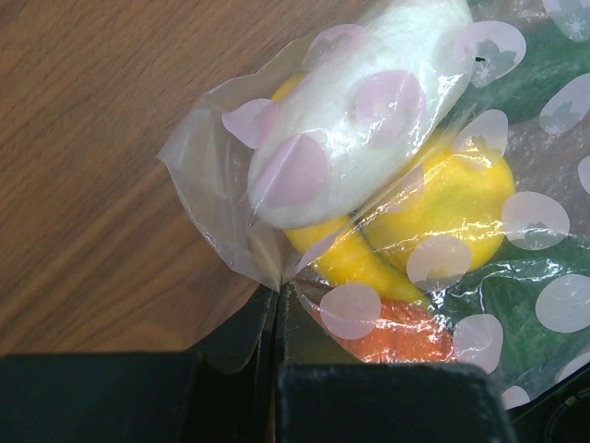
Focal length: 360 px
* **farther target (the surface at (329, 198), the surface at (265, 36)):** surface at (265, 36)
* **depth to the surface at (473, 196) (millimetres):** 165
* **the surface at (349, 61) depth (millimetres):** 137
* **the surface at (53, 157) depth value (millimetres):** 195
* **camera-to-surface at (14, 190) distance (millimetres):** 198
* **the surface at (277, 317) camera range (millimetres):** 100
